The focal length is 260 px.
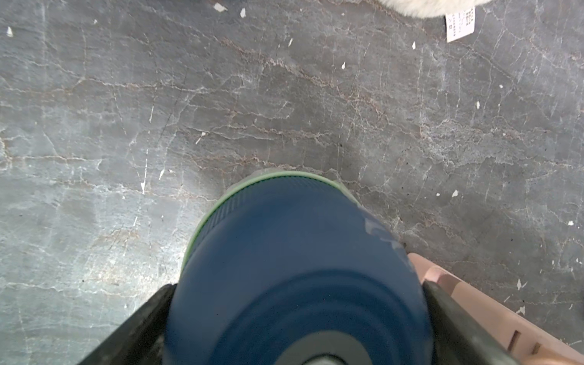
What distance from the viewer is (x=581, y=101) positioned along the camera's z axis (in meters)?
0.22

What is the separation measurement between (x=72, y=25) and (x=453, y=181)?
27.1cm

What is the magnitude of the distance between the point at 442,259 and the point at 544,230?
0.11 m

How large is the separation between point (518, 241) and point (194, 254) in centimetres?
27.5

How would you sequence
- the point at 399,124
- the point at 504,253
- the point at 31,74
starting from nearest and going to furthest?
the point at 31,74 < the point at 399,124 < the point at 504,253

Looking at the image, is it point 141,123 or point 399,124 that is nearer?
point 141,123

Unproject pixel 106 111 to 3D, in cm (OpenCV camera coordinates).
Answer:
(-10.6, -3.9, 14.8)

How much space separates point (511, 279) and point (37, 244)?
35.3 cm

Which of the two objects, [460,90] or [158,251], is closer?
[158,251]

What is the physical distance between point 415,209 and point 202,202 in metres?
0.16

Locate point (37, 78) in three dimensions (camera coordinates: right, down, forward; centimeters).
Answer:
(-13.8, -5.3, 13.9)

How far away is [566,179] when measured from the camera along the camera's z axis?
0.23 m

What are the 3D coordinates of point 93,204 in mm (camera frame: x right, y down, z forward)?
(-115, 11, 155)

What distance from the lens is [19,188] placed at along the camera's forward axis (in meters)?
0.15

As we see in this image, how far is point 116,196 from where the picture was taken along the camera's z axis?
0.16 meters

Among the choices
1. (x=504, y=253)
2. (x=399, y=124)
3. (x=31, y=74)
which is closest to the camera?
(x=31, y=74)

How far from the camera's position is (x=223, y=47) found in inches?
6.04

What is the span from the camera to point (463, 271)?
8.69 inches

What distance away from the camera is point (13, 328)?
0.16 m

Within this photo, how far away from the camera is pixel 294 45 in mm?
161

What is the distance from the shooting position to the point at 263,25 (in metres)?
0.16

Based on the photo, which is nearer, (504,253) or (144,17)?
(144,17)

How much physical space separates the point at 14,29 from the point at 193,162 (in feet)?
0.36
